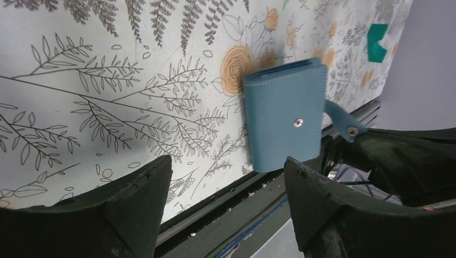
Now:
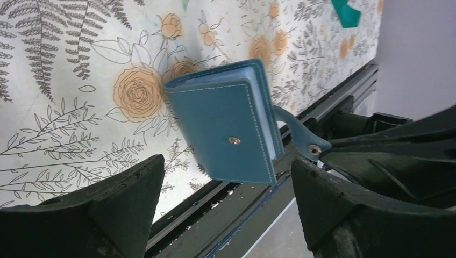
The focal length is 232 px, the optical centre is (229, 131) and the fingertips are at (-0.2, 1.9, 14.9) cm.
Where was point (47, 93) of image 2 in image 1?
[183, 48]
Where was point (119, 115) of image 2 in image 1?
[219, 85]
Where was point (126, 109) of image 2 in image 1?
[224, 81]
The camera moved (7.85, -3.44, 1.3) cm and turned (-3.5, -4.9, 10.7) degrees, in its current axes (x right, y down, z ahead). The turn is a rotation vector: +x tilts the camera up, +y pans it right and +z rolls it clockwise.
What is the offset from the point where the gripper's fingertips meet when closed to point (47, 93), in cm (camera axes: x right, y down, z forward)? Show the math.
Match in image 1: (183, 48)
Lens distortion: small
Without the rotation = (183, 48) rotated by (3.5, 4.9, -10.7) degrees = (186, 42)
Shift in x = 186 - 47 = 139 px
Pixels from centre = 186 - 229 = -43 px
Depth = (focal length · move right - pixels from centre · move ahead) / shift = (232 · 7.85 - (-43) · 1.3) / 139 = (1821.2 - (-55.9)) / 139 = 1877.1 / 139 = 13.5 cm
Right of the camera = (x - centre x) · depth / focal length = (47 - 229) · 13.5 / 232 = -10.6 cm
Down from the camera = (y - centre y) · depth / focal length = (93 - 131) · 13.5 / 232 = -2.2 cm
Offset = (right, down, depth) - fingertips = (-10.6, -2.2, 13.5) - (-0.2, 1.9, 14.9) = (-10.4, -4.1, -1.4) cm
Would the fingertips close on that exact spot? no
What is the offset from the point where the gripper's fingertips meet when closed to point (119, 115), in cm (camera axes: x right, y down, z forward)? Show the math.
Match in image 1: (219, 85)
Lens distortion: small
Without the rotation = (219, 85) rotated by (3.5, 4.9, -10.7) degrees = (229, 71)
Shift in x = 229 - 119 = 110 px
Pixels from centre = 229 - 229 = 0 px
Depth = (focal length · move right - pixels from centre · move ahead) / shift = (232 · 7.85 - 0 · 1.3) / 110 = (1821.2 - 0) / 110 = 1821.2 / 110 = 16.6 cm
Right of the camera = (x - centre x) · depth / focal length = (119 - 229) · 16.6 / 232 = -7.9 cm
Down from the camera = (y - centre y) · depth / focal length = (115 - 131) · 16.6 / 232 = -1.1 cm
Offset = (right, down, depth) - fingertips = (-7.9, -1.1, 16.6) - (-0.2, 1.9, 14.9) = (-7.7, -3.0, 1.7) cm
Would the fingertips close on that exact spot? no
